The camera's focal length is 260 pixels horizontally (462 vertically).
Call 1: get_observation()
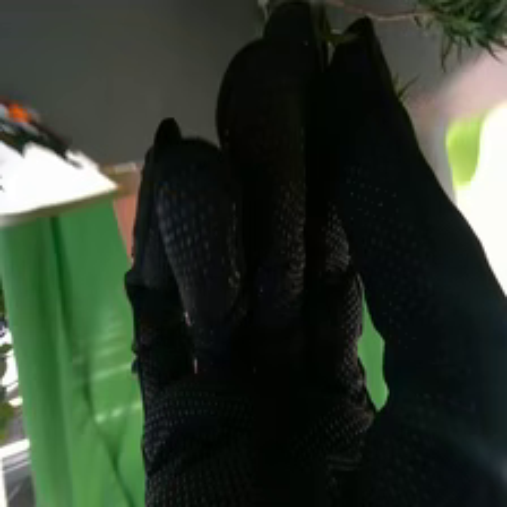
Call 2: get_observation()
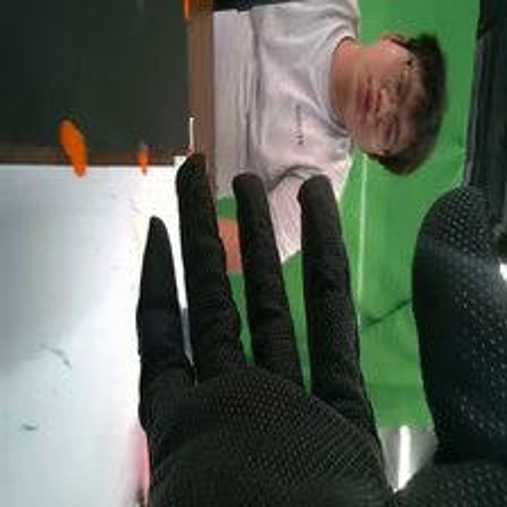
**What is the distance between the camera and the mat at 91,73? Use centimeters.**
roughly 19 centimeters

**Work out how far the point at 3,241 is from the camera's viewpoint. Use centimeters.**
roughly 13 centimeters

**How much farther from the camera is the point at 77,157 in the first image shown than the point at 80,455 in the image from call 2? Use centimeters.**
7 centimeters

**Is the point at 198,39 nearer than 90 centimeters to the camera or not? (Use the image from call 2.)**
yes

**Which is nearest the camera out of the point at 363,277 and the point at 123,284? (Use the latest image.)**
the point at 123,284

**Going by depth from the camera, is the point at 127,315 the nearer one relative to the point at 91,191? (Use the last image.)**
no

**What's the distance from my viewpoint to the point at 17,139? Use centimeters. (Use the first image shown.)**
roughly 20 centimeters

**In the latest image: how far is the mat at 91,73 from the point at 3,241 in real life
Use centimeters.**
roughly 9 centimeters

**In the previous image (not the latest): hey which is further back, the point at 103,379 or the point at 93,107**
the point at 103,379

